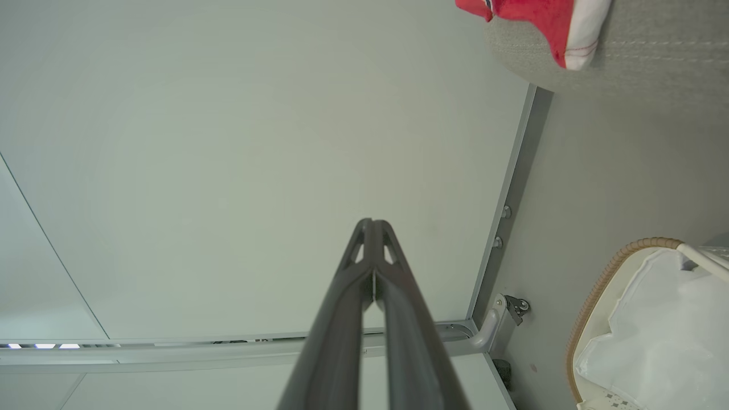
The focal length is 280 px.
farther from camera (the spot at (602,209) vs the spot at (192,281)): The spot at (192,281)
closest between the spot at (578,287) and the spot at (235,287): The spot at (578,287)
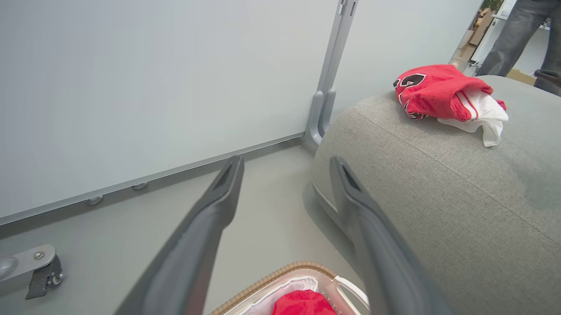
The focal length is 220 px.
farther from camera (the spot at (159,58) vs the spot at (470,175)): The spot at (159,58)
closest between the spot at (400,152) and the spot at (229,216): The spot at (229,216)
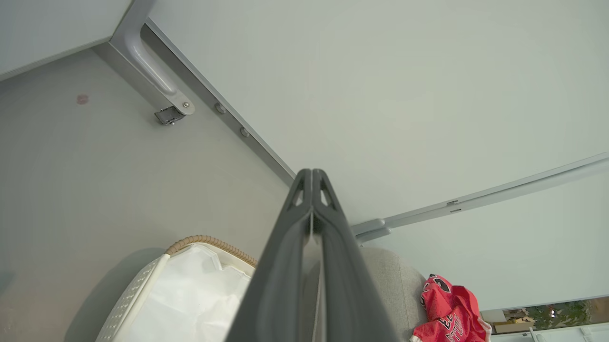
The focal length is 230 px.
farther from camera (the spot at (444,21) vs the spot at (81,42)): The spot at (444,21)
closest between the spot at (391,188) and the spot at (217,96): The spot at (217,96)
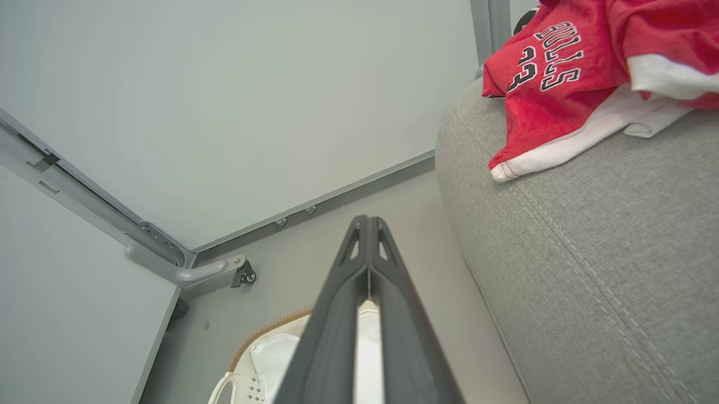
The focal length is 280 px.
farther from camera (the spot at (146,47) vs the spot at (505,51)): The spot at (146,47)
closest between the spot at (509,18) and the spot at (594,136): The spot at (594,136)
